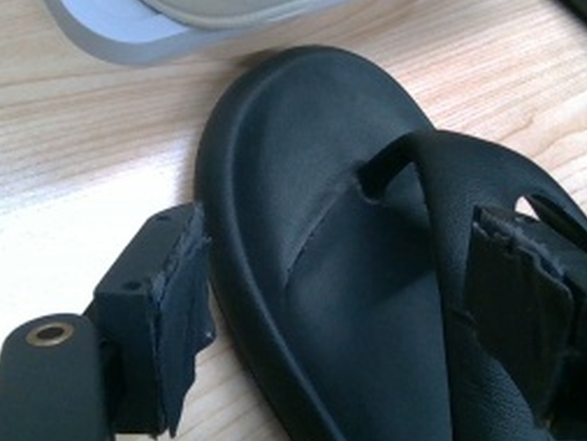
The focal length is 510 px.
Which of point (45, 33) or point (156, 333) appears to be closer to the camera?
point (156, 333)

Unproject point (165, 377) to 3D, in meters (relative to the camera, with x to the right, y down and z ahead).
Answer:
(-0.020, 0.024, 0.077)

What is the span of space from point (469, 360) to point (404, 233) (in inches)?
2.42

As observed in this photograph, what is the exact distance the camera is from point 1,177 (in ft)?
0.480

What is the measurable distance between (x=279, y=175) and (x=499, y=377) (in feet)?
0.292

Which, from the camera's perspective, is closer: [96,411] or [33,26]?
[96,411]

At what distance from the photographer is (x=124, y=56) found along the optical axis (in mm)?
171

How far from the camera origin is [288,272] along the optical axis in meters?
0.158

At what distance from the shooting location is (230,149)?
160 millimetres

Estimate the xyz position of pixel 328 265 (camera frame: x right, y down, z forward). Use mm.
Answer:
(11, 15, 165)

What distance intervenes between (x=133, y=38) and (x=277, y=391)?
0.122 m

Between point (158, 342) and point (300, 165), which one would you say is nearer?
point (158, 342)

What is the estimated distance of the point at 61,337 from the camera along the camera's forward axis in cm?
6.7

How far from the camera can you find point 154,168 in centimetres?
16.8

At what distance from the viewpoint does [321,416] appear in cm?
14.2

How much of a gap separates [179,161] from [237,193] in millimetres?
29

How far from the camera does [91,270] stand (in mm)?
149

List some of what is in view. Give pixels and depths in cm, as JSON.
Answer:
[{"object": "strap", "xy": [479, 175], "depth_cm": 14.7}]
